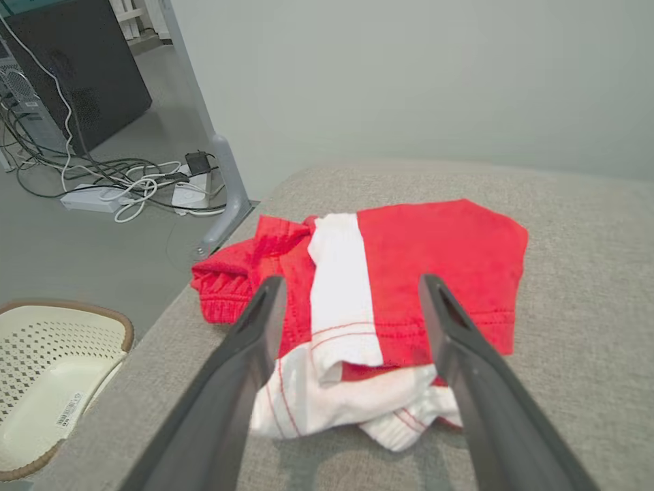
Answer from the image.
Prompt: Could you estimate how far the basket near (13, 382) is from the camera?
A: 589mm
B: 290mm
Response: A

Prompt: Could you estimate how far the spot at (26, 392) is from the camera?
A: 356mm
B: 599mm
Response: B

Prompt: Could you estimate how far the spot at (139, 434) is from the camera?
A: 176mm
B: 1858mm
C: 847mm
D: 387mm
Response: A

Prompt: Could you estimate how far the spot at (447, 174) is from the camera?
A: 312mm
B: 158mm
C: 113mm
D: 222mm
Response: A

